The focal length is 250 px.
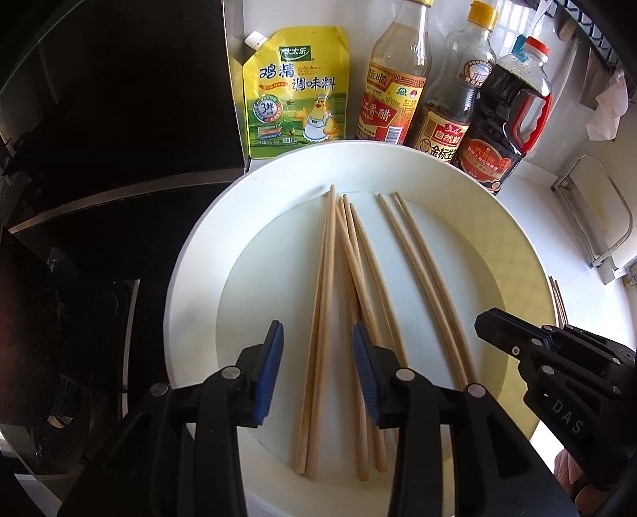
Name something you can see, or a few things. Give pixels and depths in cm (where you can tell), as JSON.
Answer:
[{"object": "large white plate", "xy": [191, 263], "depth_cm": 13.7}, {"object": "soy sauce bottle", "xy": [454, 103], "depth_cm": 19.8}, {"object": "metal rack", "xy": [601, 223]}, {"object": "vinegar bottle", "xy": [392, 84], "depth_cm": 18.5}, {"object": "yellow seasoning pouch", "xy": [297, 90], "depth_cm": 23.2}]

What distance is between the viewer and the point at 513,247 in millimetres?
175

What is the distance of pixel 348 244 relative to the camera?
0.655ft

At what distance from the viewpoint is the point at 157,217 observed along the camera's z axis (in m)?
0.240

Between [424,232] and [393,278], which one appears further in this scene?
[424,232]

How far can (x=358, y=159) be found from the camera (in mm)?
202

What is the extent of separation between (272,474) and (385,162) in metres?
0.259

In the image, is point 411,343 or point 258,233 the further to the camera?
point 258,233

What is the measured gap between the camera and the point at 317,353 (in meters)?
0.161

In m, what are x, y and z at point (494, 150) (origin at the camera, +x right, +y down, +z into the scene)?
(0.217, -0.143, 0.217)

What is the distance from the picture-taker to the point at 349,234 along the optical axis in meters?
0.209

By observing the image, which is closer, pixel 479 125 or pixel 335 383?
pixel 335 383

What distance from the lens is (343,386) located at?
0.503ft

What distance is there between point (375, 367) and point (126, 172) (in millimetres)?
353

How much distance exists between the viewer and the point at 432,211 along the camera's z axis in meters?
0.231

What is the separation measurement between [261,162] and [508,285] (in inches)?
12.53

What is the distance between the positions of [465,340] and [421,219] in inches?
4.91

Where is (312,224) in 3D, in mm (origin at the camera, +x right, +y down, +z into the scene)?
(-5, -37, 213)
